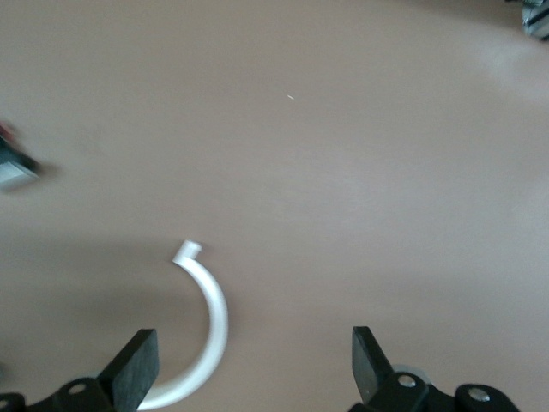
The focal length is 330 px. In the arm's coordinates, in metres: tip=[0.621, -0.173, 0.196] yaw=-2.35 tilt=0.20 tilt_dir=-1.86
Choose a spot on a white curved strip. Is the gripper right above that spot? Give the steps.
White curved strip: pixel (219, 318)
Where the gripper would land: (235, 268)
Gap right in the image ~ -0.019 m
Gap up in the image ~ -0.050 m
Image right, in the arm's axes = (cos(yaw), sin(yaw)) = (cos(-2.35), sin(-2.35)) = (-0.703, -0.711)
Image up, in the arm's axes = (-sin(yaw), cos(yaw)) = (0.711, -0.703)
Move = gap right * image right + gap up * image up = -0.019 * (-0.703, -0.711) + (-0.050) * (0.711, -0.703) = (-0.022, 0.049) m
Goal = tip + move = (0.621, -0.173) + (-0.022, 0.049) = (0.599, -0.124) m
Distance to move = sqrt((-0.022)**2 + 0.049**2) = 0.054 m
Lined up (within 0.02 m)? 0.054 >= 0.02, so no
